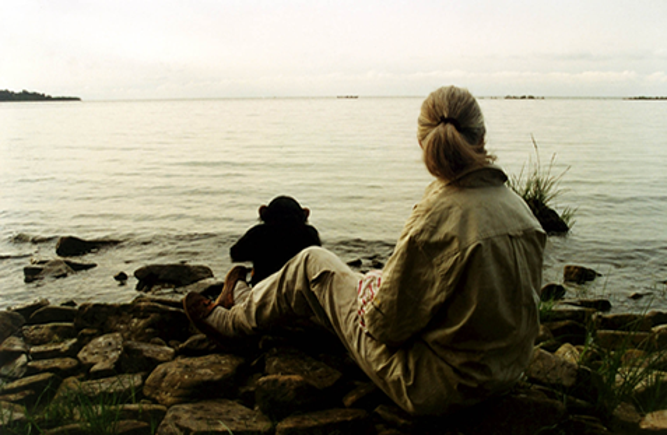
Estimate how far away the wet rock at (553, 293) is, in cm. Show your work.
Edges: (540, 292), (566, 292)
True size ≈ 32.1 cm
Size in pixels = 566 - 540 = 26 px
Focal length ≈ 530 px
Depth = focal length * true size / size in pixels = 530 * 32.1 / 26 = 654.3 cm
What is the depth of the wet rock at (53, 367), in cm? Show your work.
Edges: (26, 368), (79, 365)
True size ≈ 41.2 cm
Size in pixels = sqrt((79 - 26)^2 + (368 - 365)^2) = 53 px
Depth = focal length * true size / size in pixels = 530 * 41.2 / 53 = 412.0 cm
